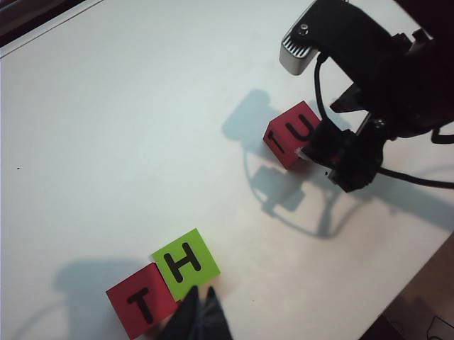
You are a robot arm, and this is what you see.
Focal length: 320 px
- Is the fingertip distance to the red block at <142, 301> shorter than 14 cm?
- no
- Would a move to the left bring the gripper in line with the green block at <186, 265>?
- yes
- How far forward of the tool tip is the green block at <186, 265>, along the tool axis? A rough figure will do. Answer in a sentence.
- Along the tool axis, the green block at <186, 265> sits beyond the tool tip by 0.17 m.
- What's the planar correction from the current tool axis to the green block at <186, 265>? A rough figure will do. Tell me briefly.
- Shift 0.04 m left and 0.16 m down.
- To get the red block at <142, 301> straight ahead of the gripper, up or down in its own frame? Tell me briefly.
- Move the gripper down.
